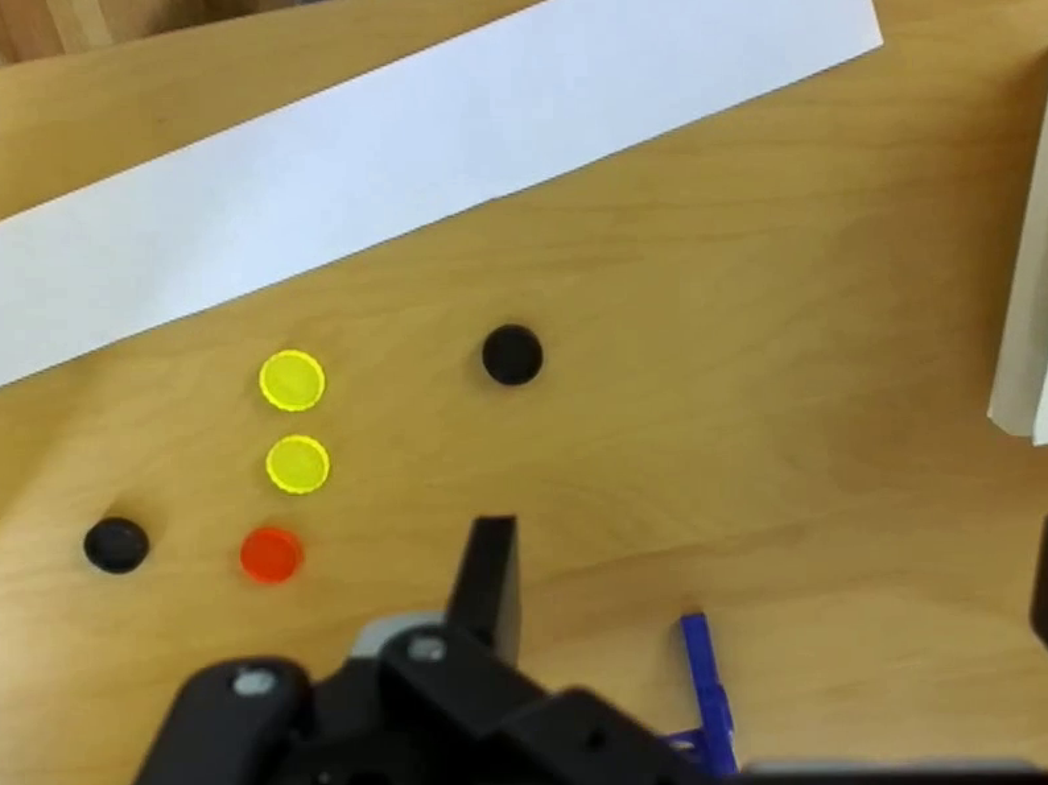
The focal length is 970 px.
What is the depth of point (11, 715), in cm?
57.0
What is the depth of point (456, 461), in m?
0.533
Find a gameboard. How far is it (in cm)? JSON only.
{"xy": [712, 702], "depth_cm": 54.4}
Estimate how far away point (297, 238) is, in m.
0.484
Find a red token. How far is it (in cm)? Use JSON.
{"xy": [272, 554], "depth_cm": 54.4}
